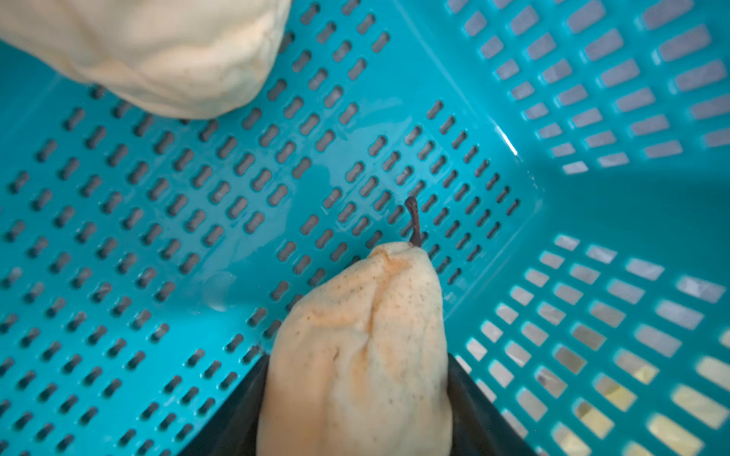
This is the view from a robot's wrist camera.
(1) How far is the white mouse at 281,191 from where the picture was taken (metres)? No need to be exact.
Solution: not in view
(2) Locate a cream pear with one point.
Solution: 356,328
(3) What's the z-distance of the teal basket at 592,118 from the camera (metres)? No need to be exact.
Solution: 0.10 metres
